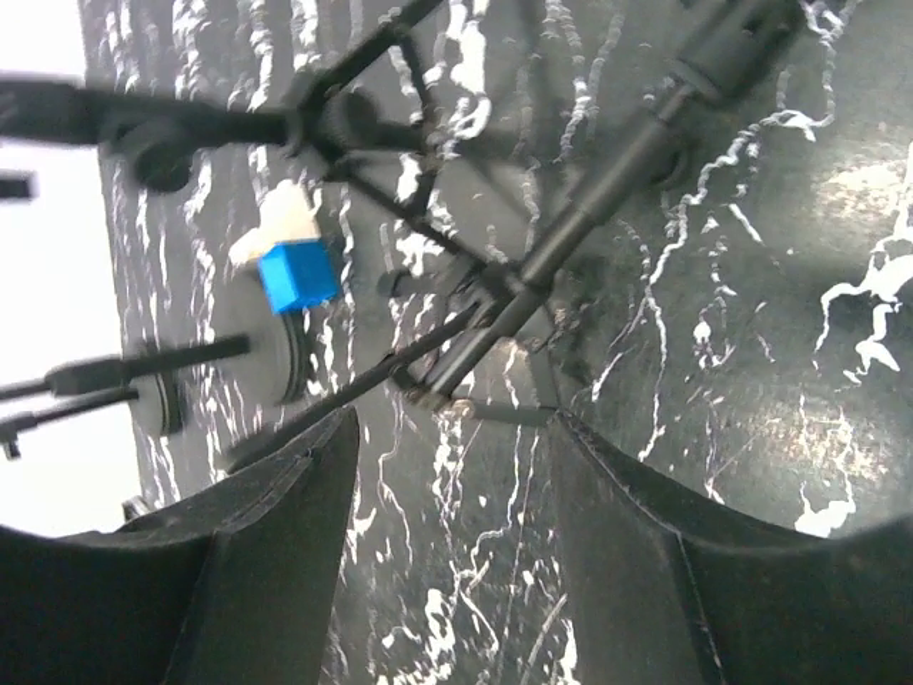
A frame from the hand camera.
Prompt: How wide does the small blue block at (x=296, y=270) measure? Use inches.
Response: My estimate is 1.8 in.

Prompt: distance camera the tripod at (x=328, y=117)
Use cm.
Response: It's roughly 20.9 cm from the lens.

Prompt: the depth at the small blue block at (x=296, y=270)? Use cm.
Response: I'd estimate 35.7 cm.

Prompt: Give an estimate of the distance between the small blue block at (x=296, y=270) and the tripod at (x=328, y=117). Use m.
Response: Best guess: 0.162 m.

